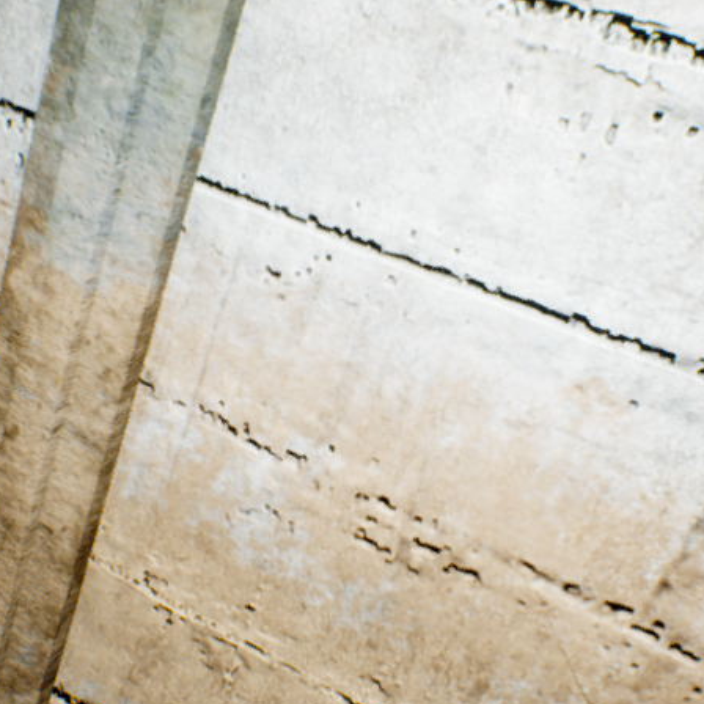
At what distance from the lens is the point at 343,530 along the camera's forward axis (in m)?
0.76

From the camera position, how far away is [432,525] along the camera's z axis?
0.72 metres

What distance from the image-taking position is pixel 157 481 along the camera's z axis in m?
0.83

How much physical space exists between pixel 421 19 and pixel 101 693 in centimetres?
123

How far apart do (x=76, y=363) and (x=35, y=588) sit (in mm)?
427

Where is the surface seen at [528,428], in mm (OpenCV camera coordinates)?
(240, 104, 673)

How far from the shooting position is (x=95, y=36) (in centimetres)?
71

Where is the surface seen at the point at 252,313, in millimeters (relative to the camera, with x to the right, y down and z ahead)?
(-149, -56, 760)

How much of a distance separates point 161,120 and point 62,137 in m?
0.17

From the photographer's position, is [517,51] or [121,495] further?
[121,495]

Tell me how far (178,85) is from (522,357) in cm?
60

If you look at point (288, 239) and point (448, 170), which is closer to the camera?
point (448, 170)

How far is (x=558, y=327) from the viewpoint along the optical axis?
651mm

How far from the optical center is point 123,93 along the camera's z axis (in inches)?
27.8

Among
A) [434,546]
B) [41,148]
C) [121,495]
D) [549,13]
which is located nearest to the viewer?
[549,13]

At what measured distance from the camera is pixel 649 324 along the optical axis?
0.62 meters

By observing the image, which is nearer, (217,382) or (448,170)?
(448,170)

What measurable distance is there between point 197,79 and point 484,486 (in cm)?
69

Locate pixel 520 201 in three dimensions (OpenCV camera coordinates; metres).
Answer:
(0.22, -0.19, 0.65)

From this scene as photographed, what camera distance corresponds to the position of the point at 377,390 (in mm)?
721

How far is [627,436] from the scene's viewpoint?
64 centimetres

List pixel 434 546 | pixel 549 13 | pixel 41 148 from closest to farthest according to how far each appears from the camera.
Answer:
pixel 549 13 → pixel 434 546 → pixel 41 148

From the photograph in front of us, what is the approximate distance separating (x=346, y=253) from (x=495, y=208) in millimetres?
207
